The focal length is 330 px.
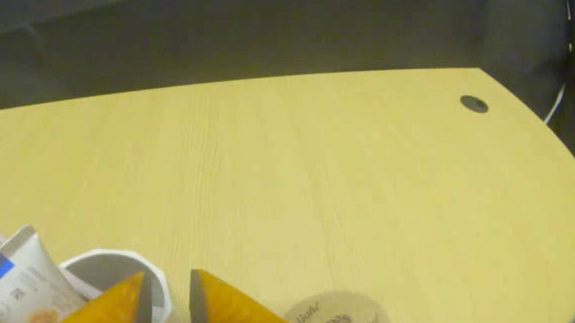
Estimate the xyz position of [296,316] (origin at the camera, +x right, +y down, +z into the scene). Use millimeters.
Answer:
(16, 118, 207)

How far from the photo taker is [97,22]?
45.4 cm

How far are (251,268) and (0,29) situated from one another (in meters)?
0.682

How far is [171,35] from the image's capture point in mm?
492

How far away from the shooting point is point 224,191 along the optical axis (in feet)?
1.030

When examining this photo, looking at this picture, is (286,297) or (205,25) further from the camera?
(205,25)

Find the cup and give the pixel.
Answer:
(114,269)

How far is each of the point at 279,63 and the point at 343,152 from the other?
0.259m

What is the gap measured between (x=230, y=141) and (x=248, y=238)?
162mm

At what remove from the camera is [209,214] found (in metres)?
0.286

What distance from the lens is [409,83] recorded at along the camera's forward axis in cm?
52.5

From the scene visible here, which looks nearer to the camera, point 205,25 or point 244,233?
point 244,233

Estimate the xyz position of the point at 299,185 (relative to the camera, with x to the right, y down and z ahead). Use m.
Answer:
(0.012, 0.026, 0.324)

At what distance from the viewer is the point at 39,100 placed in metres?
0.549

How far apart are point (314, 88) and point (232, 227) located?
0.318m

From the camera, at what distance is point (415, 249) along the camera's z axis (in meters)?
0.259

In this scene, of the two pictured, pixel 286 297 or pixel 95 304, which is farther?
pixel 286 297

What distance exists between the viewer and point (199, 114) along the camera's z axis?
445mm
